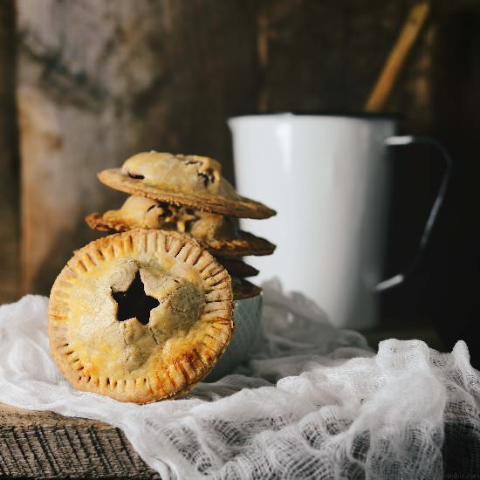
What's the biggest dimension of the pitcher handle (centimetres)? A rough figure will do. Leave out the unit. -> 11
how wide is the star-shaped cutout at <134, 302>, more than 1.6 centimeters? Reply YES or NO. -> YES
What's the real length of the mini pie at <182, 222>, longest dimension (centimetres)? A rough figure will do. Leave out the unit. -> 11
